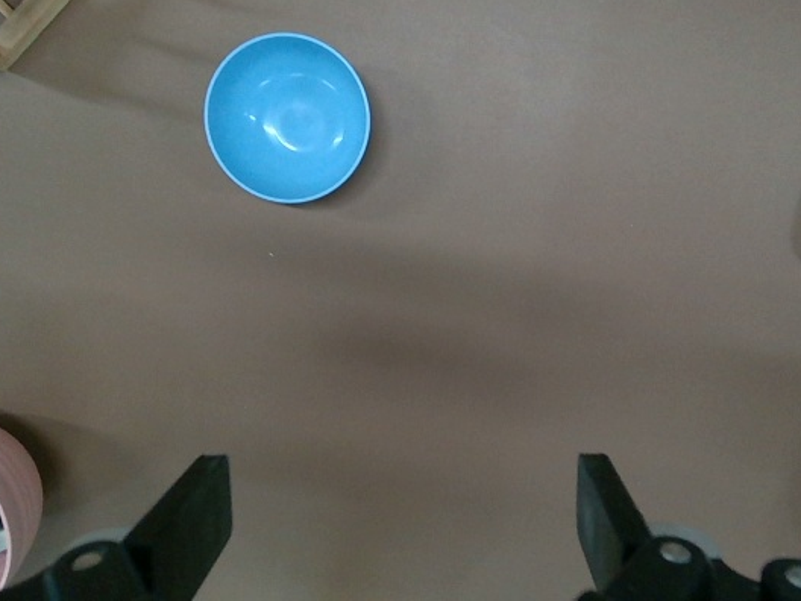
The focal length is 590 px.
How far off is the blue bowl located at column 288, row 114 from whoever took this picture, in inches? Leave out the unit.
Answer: 20.0
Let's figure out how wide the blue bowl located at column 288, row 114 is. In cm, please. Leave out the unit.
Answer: 13.3
